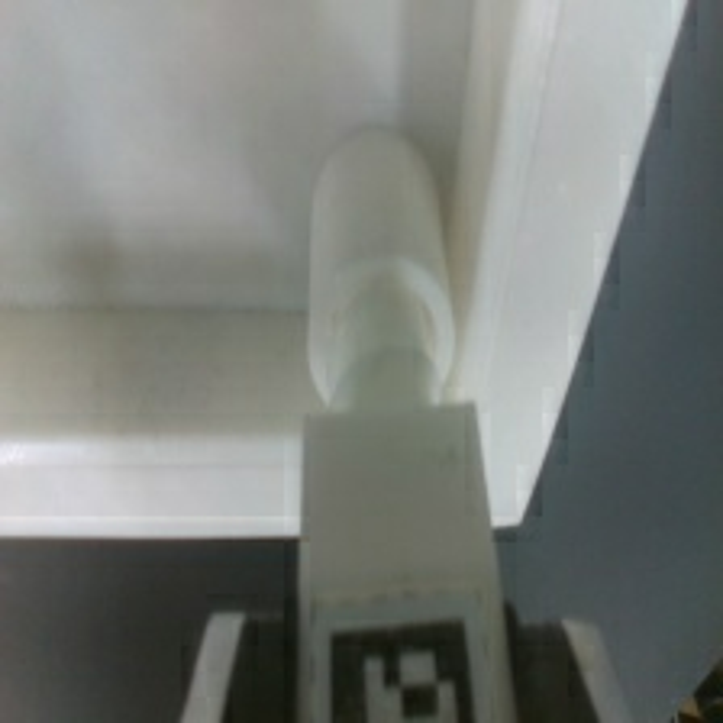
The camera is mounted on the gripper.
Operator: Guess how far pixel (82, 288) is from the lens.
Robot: Approx. 137 mm
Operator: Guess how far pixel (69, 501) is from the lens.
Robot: Approx. 136 mm
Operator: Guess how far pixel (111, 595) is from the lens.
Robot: Approx. 224 mm
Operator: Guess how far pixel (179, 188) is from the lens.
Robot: Approx. 124 mm
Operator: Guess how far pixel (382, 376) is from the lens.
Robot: Approx. 84 mm
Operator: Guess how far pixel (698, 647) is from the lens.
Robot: Approx. 270 mm
